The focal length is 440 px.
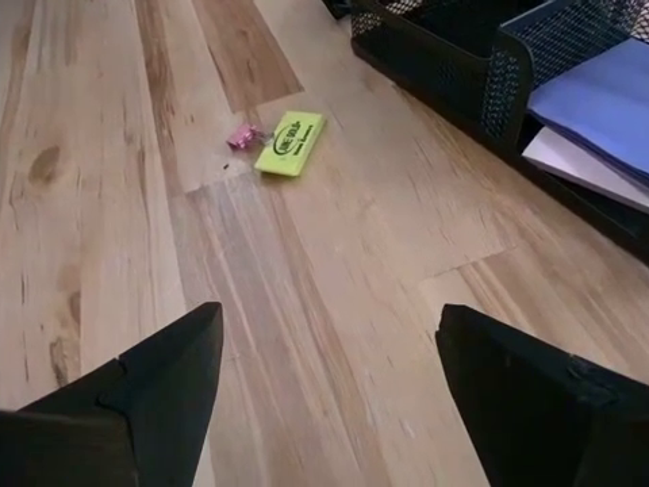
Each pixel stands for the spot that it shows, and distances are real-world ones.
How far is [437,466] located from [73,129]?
0.260 metres

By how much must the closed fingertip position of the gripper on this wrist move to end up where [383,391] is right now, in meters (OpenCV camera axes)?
(0.017, 0.031, 0.040)

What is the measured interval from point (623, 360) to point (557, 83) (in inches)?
5.02

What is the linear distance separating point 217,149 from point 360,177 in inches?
3.11

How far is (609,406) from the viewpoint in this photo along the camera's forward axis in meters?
0.061

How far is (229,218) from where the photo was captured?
20.0 centimetres

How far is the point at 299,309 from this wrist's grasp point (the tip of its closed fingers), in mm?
63

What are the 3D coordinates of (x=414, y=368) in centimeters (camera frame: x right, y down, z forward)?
(3.0, 4.3, 15.3)

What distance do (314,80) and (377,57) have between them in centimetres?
3.8

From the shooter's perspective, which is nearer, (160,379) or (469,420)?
(160,379)

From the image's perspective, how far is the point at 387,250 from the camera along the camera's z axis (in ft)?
0.600

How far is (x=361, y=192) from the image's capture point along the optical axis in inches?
7.97

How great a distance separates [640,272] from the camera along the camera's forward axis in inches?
6.60

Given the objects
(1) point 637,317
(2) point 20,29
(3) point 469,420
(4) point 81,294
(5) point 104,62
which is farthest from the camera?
(2) point 20,29

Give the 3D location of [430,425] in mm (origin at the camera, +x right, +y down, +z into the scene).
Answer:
(34, 58, 142)

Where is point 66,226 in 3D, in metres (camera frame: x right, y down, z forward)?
(-0.127, -0.008, 0.207)

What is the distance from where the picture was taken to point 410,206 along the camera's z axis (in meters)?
0.195

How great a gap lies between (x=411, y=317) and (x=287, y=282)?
5.0cm

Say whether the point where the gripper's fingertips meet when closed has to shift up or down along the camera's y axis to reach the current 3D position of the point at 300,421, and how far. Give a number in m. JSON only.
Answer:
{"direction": "down", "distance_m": 0.041}

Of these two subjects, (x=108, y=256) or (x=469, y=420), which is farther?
(x=108, y=256)

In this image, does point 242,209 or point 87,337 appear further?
point 242,209

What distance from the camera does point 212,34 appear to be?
0.302 m

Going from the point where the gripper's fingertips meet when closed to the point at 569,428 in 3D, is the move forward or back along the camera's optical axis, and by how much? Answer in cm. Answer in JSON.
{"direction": "back", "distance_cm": 4.4}

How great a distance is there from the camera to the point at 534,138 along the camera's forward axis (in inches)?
7.76

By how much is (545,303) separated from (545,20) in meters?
0.112

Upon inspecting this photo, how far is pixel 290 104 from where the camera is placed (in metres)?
0.246

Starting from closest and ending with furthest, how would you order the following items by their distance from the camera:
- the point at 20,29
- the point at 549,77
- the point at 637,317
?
1. the point at 637,317
2. the point at 549,77
3. the point at 20,29
